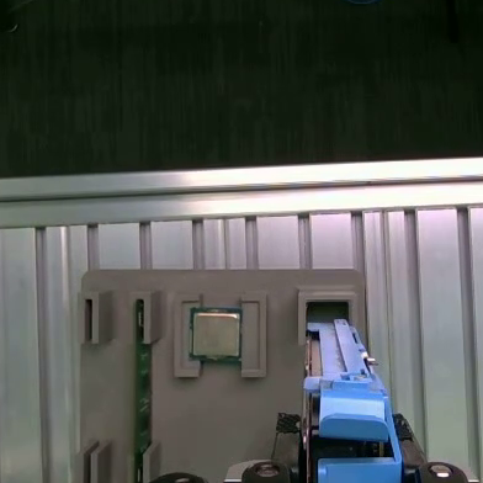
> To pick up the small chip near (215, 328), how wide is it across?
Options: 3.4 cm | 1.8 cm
3.4 cm
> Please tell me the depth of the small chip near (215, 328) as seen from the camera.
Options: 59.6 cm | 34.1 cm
34.1 cm
